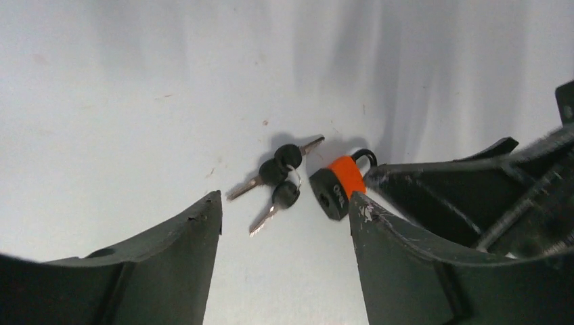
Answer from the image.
Prompt: Work out how far the spot at x=271, y=254 is from the camera's viewpoint.
Response: 10 in, roughly.

Prompt: Find the depth of the spot at x=449, y=87.
Response: 13 in.

Prompt: Is the spot at x=67, y=167 out past 5.1 in from the camera? Answer yes or no.
Response: yes

Prompt: For my depth test, please say which of the spot at x=227, y=231 and the spot at x=99, y=128 is the farther object.
Response: The spot at x=227, y=231 is the more distant one.

Prompt: Find the distance between the spot at x=163, y=281 and the camera.
Response: About 3 in from the camera.

